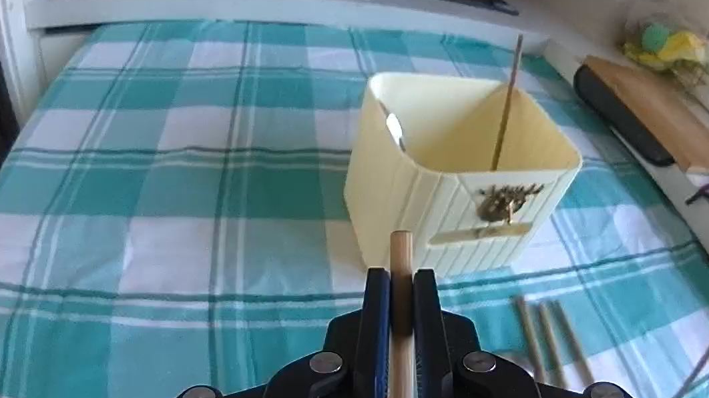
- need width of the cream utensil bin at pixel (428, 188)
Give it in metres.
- 0.181 m
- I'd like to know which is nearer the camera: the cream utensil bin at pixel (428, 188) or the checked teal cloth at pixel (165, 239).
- The cream utensil bin
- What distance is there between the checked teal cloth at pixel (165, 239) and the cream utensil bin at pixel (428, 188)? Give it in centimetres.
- 22.3 cm
